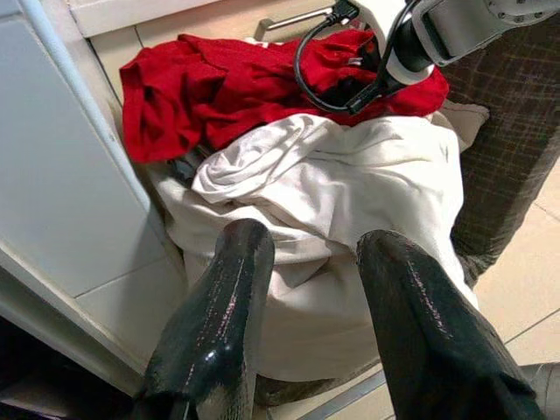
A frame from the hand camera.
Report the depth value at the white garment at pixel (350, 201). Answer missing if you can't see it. 321mm
